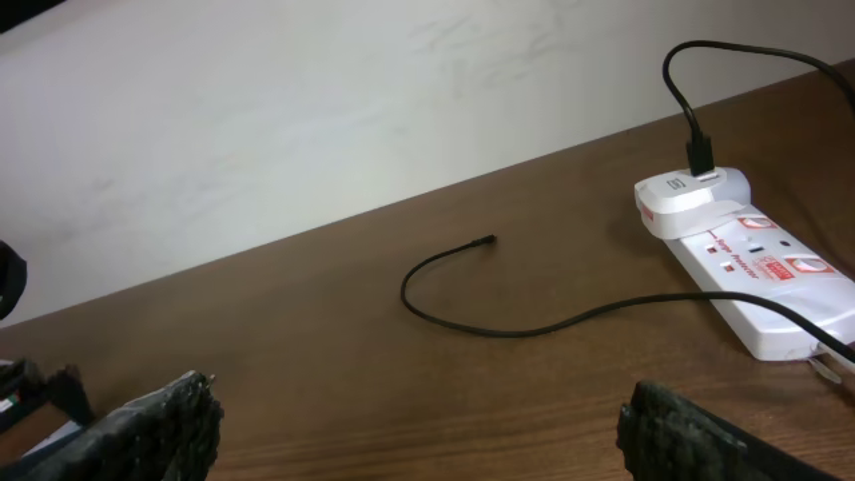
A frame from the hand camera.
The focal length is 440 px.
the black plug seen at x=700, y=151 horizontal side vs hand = Right
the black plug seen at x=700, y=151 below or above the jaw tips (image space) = Above
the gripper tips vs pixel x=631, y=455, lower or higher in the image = Higher
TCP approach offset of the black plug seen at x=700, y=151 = 24.3 centimeters
